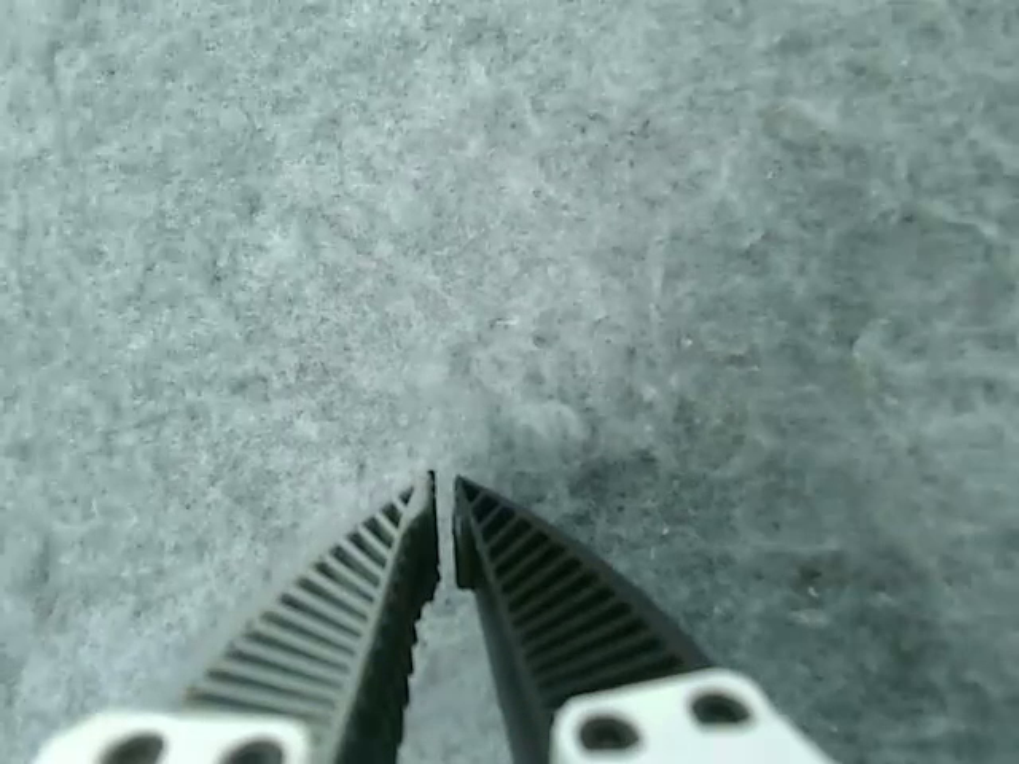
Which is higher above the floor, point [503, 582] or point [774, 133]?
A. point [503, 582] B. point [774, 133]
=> A. point [503, 582]
